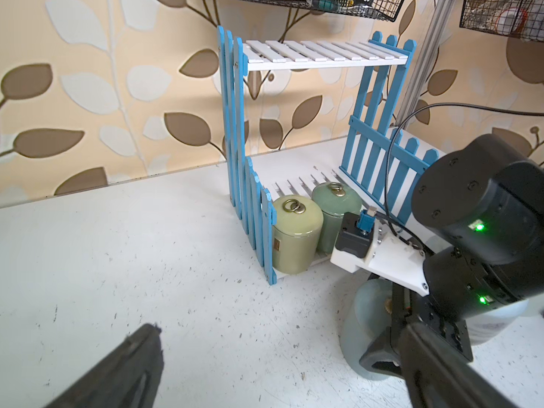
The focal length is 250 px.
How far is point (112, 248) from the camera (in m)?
0.413
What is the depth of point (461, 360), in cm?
7.4
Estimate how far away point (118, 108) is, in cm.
49.4
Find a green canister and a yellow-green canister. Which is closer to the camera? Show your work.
Green canister: pixel (335, 208), depth ≈ 37.5 cm
Yellow-green canister: pixel (296, 239), depth ≈ 33.6 cm
Compare the depths: 33.6 < 37.5
Closer to the camera: yellow-green canister
